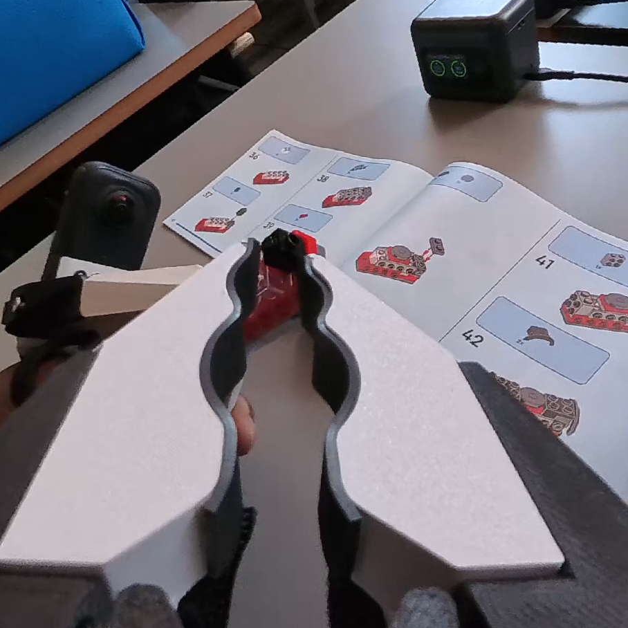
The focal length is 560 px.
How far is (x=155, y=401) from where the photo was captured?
0.085 m

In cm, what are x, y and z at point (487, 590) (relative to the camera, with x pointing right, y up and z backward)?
(1.9, -3.1, -6.5)

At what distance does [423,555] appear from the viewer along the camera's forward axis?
0.221ft

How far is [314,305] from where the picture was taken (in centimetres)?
12.5

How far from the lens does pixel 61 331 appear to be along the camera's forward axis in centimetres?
19.9

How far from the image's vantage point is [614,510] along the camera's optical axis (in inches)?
2.93

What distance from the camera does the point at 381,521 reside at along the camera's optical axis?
7.0 centimetres

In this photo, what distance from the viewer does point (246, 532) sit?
0.819ft

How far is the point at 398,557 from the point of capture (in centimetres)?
6.9

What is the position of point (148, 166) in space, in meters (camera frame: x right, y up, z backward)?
(-0.169, 0.149, -0.547)

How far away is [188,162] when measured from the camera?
52.0cm

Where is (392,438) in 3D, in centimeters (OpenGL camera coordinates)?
(1.1, -1.8, -8.2)
